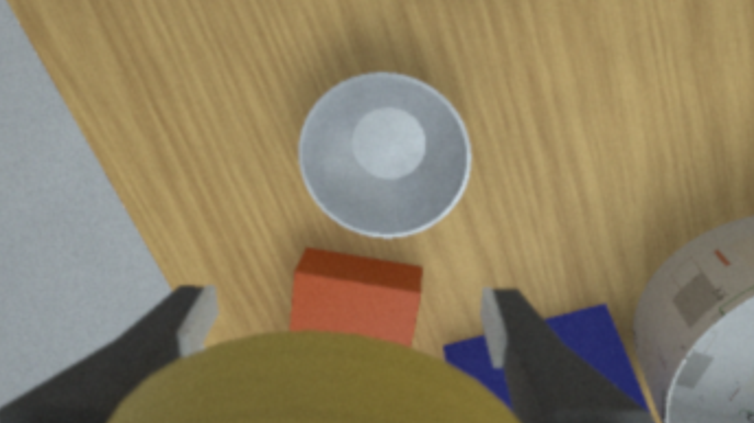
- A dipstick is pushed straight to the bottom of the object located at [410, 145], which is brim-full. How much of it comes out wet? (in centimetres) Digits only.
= 3.7
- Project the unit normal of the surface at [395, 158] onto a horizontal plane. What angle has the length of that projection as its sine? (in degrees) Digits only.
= 0
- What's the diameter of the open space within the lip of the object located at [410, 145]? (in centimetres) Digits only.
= 11.2
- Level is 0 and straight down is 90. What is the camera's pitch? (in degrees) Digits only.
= 65
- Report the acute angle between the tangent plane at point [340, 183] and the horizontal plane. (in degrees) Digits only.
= 48
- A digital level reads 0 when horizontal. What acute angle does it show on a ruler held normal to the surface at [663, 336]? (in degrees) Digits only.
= 5
